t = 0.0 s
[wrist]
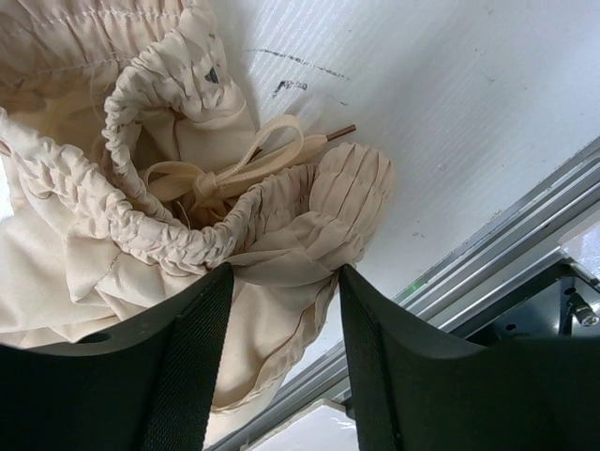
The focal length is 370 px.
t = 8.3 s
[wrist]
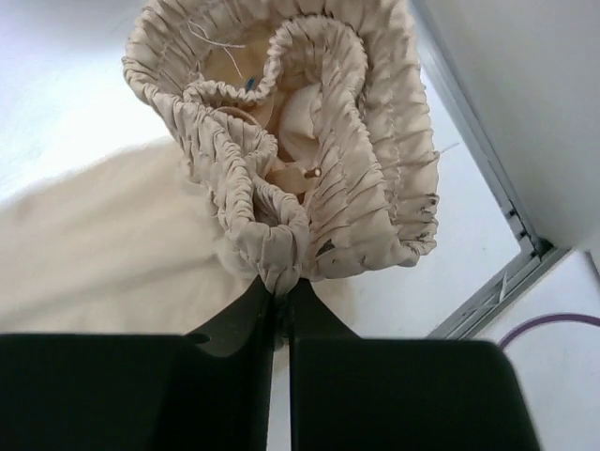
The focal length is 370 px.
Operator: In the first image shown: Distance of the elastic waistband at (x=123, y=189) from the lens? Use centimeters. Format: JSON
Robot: {"estimate_cm": 13.1}
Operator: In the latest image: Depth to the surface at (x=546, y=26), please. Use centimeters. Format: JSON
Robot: {"estimate_cm": 30.7}
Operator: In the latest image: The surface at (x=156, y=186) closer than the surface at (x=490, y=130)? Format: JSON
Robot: {"estimate": true}
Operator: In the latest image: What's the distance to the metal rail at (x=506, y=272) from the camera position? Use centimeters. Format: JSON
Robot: {"estimate_cm": 39.9}
